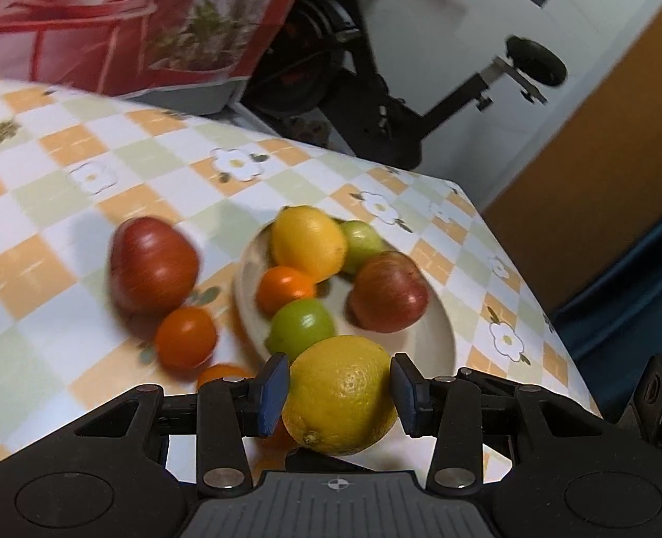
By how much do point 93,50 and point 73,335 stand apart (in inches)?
30.12

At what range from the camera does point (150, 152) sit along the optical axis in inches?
13.34

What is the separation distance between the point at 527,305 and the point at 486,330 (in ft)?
0.445

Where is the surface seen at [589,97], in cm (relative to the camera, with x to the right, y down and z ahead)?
(55.4, -37.1, 65.0)

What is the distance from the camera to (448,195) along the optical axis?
2.041ft

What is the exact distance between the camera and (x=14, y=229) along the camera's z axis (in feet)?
0.704

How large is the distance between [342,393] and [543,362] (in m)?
0.400

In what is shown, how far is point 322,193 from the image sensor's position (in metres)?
0.433

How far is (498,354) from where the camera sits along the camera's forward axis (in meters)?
0.397

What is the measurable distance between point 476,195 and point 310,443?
1.467 metres

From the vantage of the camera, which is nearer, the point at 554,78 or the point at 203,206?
the point at 203,206

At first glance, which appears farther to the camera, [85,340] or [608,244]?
[608,244]

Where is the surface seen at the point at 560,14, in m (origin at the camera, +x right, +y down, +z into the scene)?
(0.791, -0.889, 0.972)

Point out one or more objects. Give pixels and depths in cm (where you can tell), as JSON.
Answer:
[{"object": "cream plate", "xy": [434, 351], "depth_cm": 33.4}, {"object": "red apple", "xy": [153, 267], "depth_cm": 20.3}, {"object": "exercise bike", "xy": [389, 88]}, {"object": "yellow lemon", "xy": [342, 395], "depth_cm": 13.9}]

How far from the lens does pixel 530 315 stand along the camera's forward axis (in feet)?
1.612

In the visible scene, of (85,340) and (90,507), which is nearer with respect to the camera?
(90,507)

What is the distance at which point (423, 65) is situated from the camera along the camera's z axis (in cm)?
129.5

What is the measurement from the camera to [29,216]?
228mm
